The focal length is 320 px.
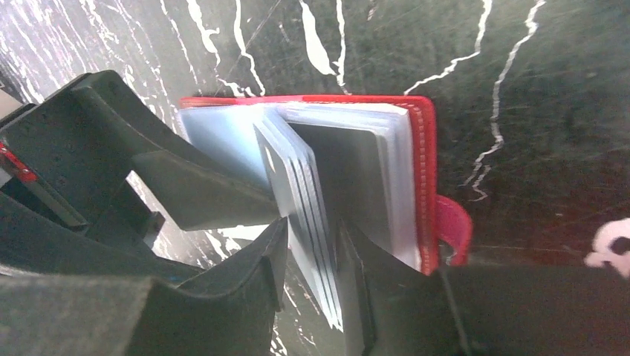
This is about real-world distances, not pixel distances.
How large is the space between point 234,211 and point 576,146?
157mm

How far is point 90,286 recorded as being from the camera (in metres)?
0.03

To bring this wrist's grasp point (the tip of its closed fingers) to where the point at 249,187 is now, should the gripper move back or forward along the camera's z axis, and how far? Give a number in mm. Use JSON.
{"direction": "forward", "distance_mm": 28}

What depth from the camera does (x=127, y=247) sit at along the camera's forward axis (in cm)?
16.4

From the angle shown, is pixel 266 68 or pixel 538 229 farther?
pixel 266 68

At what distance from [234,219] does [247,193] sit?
0.078 ft

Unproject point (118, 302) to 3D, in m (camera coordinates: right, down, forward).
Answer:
(-0.020, 0.012, 0.032)

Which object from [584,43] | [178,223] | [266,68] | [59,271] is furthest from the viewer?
[178,223]

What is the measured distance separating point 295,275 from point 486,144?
175 mm

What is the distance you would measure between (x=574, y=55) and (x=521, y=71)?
0.040 feet

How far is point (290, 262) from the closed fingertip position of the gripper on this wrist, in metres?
0.10

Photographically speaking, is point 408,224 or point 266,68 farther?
point 266,68

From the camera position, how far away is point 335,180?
0.446ft

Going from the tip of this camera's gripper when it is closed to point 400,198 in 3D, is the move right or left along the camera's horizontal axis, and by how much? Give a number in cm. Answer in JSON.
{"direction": "right", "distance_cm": 4.0}

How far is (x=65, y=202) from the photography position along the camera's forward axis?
13.5cm

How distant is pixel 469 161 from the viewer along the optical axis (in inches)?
4.51

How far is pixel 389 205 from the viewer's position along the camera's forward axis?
0.397 ft

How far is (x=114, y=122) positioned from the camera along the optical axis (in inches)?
6.10

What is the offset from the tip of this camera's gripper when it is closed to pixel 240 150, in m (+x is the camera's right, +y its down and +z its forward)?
(-0.034, -0.035, 0.028)

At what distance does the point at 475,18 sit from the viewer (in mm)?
91

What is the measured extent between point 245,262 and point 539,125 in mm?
95

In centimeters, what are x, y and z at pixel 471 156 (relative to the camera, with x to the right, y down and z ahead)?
(5.5, -0.9, 11.3)

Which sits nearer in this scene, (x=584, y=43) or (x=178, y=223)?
(x=584, y=43)

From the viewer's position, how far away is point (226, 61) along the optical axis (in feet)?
0.54

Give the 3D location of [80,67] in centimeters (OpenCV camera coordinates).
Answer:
(-21.3, -10.3, 28.9)

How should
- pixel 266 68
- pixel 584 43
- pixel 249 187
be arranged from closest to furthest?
pixel 584 43
pixel 266 68
pixel 249 187

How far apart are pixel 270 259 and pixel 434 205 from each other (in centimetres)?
7.1
